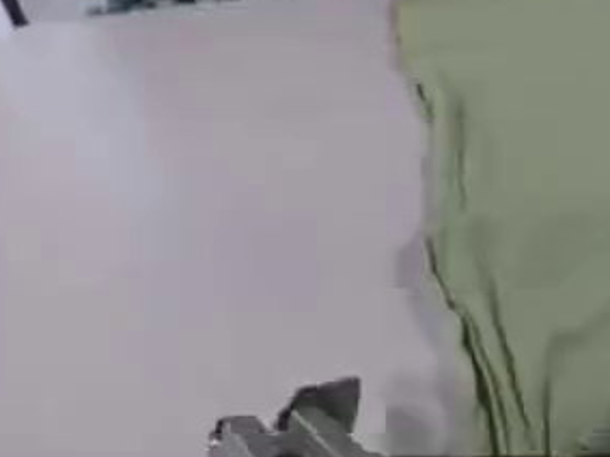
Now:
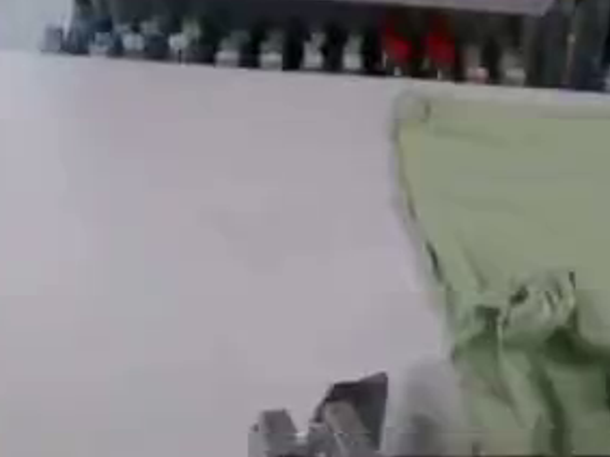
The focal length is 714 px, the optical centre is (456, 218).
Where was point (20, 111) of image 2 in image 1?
[93, 60]
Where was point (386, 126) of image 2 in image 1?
[387, 20]
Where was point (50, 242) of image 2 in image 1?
[141, 140]
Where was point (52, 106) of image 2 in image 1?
[116, 53]
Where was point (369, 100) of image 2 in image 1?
out of view
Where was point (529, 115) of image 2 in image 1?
out of view
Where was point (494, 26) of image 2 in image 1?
out of view
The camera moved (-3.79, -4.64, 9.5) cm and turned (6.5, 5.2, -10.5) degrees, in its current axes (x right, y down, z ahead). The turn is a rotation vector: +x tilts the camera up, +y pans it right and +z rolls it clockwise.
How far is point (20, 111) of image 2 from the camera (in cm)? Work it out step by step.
In image 1: (93, 60)
Lens distortion: small
With the camera's turn undone = (93, 60) rotated by (-6.5, -5.2, 10.5) degrees = (47, 67)
Shift in y = 67 - 111 = -44 px
Pixels from centre = 67 - 218 = -151 px
Depth = (focal length × move down - pixels from centre × move ahead) / shift = (714 × (-4.64) - (-151) × 9.5) / (-44) = (-3312.96 - (-1434.5)) / (-44) = -1878.46 / (-44) = 42.7 cm
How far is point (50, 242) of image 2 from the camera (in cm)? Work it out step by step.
In image 1: (141, 140)
Lens distortion: small
With the camera's turn undone = (141, 140) rotated by (-6.5, -5.2, 10.5) degrees = (77, 155)
Shift in y = 155 - 242 = -87 px
Pixels from centre = 155 - 218 = -63 px
Depth = (focal length × move down - pixels from centre × move ahead) / shift = (714 × (-4.64) - (-63) × 9.5) / (-87) = (-3312.96 - (-598.5)) / (-87) = -2714.46 / (-87) = 31.2 cm
